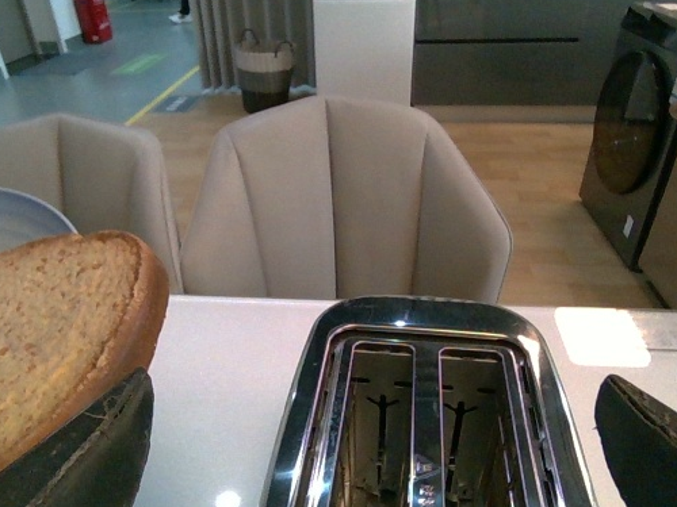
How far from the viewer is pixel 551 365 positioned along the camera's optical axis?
12.56 inches

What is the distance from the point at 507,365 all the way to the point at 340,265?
1.999 ft

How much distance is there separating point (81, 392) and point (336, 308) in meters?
0.22

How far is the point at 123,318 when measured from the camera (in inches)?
7.37

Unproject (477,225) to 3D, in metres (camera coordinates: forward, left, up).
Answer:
(0.825, -0.211, 0.043)

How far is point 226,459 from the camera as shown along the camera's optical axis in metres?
0.49

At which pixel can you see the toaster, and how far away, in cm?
(424, 453), 26.2 cm

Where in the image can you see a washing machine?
[653,114]

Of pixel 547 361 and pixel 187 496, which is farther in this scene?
pixel 187 496

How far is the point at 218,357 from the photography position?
24.23 inches

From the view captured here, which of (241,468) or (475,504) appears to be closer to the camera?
(475,504)

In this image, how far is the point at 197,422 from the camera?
0.53 metres

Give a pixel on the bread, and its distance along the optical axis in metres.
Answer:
(11, 345), 0.188 metres

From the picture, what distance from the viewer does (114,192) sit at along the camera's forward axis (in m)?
0.81

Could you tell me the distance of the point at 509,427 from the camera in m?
0.29

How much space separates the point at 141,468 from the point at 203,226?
2.356 ft

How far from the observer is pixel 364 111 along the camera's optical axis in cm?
86.4

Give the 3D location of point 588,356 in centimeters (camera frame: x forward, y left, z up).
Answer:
(60.6, -28.1, -11.6)

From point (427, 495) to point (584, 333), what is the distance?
46.7cm

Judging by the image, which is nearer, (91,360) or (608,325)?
(91,360)
